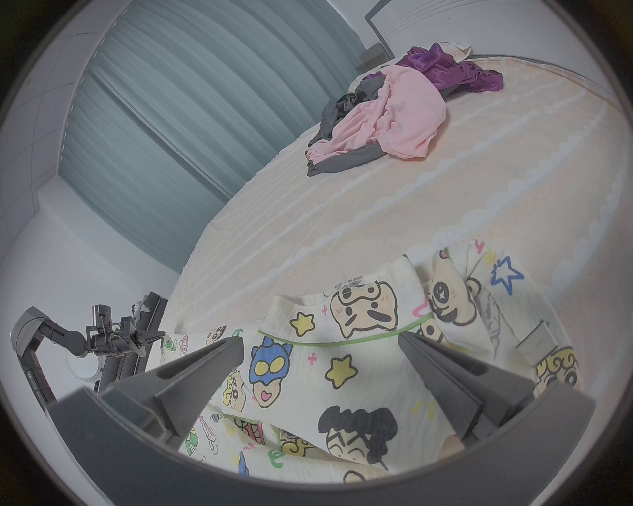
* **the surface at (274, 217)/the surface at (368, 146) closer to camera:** the surface at (368, 146)
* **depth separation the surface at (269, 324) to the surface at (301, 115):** 97.5 cm
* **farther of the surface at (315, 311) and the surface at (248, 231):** the surface at (248, 231)
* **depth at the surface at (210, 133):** 108.9 cm
